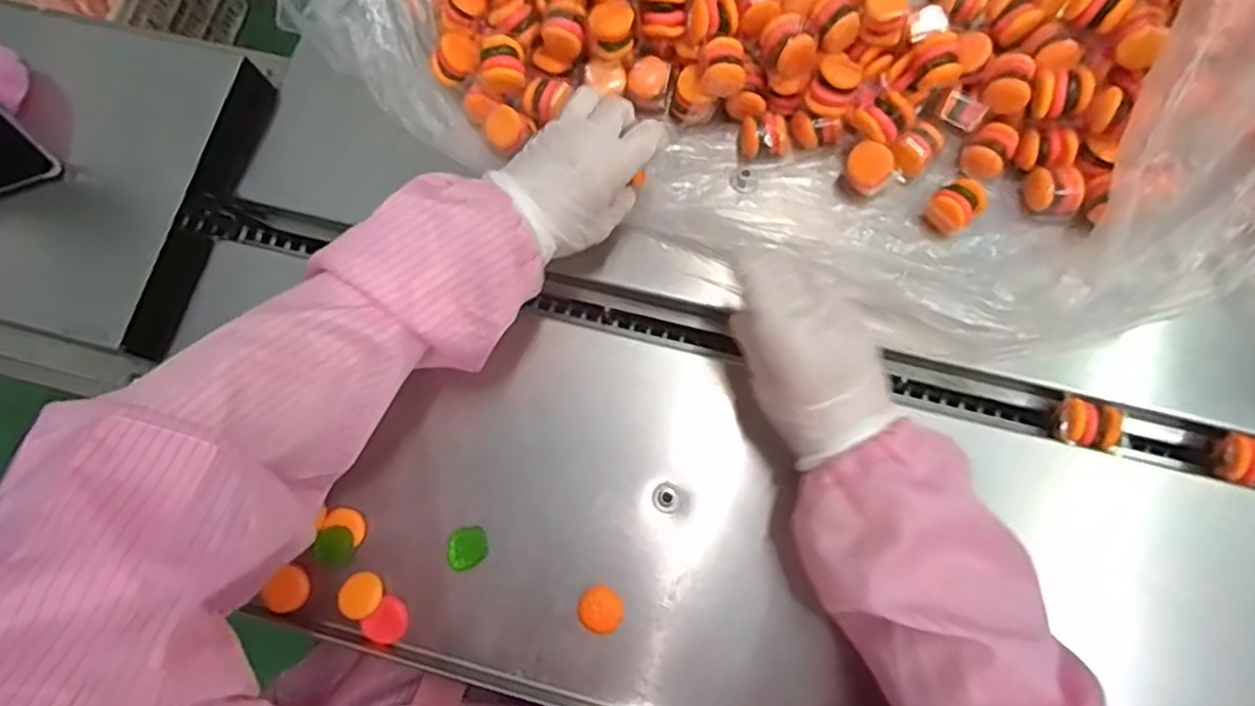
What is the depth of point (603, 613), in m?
0.429
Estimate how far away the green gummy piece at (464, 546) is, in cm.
43.9
